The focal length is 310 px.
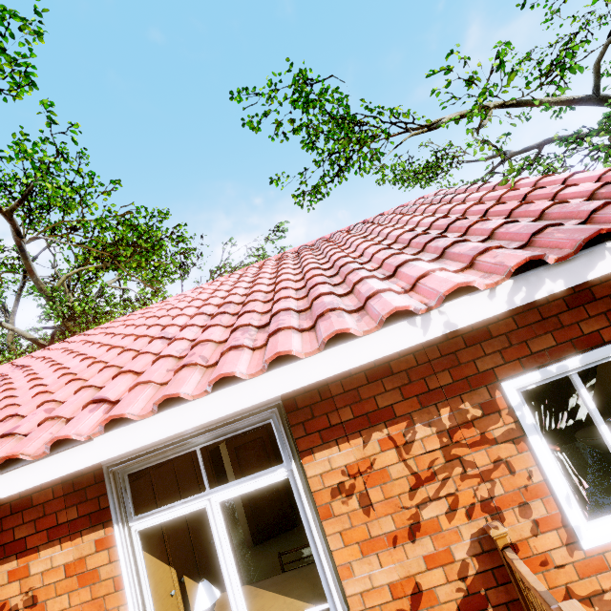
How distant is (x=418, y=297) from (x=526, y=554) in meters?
2.33

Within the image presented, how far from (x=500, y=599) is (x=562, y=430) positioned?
1512 millimetres

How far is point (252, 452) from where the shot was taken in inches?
265

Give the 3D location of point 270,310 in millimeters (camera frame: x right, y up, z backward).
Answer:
(-451, -68, -3955)

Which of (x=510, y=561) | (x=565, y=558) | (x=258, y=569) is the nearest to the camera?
(x=510, y=561)

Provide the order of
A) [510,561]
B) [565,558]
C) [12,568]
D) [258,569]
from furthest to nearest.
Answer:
[258,569], [12,568], [565,558], [510,561]

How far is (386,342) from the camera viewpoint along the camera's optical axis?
244 cm

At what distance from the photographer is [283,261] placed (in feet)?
21.8

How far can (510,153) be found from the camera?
10.9m

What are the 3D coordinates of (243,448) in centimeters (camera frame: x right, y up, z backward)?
(-136, -315, -673)

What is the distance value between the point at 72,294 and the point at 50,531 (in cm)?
1533

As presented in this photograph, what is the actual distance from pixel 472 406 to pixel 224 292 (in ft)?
15.9

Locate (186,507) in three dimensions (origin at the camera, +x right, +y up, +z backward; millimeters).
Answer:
(-1182, -2009, -3039)

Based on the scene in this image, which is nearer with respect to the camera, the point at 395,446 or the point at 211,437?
the point at 395,446

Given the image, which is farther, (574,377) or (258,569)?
(258,569)

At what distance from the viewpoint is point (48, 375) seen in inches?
206

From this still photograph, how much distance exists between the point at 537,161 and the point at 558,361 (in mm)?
7062

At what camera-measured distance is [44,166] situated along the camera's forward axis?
24.5 feet

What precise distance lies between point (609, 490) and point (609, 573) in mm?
2343

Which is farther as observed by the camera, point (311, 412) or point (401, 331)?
point (311, 412)

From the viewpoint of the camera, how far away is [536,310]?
2.91 metres

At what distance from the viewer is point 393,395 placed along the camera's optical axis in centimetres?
294

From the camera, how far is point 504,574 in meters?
2.56
